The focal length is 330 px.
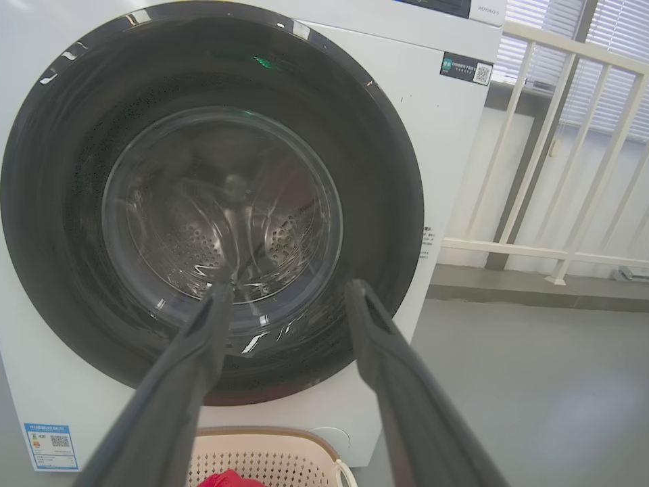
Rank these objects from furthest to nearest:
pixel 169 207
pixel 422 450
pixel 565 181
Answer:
pixel 565 181, pixel 169 207, pixel 422 450

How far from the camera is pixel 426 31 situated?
1.268ft

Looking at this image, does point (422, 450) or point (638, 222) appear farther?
point (638, 222)

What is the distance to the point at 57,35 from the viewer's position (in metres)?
0.306

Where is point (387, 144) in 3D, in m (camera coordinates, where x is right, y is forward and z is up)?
(0.068, 0.373, 0.107)

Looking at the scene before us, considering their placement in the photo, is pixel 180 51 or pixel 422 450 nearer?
pixel 422 450

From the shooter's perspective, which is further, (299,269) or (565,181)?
(565,181)

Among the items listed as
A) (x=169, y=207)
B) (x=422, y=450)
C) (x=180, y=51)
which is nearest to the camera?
(x=422, y=450)

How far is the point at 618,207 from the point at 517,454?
1.619 m

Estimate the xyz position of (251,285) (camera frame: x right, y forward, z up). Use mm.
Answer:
(-108, 479, -63)

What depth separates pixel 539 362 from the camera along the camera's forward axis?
1.152 meters

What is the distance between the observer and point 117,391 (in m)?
0.444

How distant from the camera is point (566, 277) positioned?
186.1 cm

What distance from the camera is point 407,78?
1.305ft

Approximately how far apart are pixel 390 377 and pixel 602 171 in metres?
2.113

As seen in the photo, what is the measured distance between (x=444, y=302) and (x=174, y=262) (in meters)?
1.315

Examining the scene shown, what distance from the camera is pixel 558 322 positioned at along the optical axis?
1492mm

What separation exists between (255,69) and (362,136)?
13.1 cm

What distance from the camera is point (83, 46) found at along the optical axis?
0.938ft

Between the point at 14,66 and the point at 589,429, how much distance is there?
1339mm

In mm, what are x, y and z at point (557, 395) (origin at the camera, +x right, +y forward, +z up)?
(683, 990, -447)

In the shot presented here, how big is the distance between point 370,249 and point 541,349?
3.817 feet

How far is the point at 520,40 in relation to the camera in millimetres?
1398
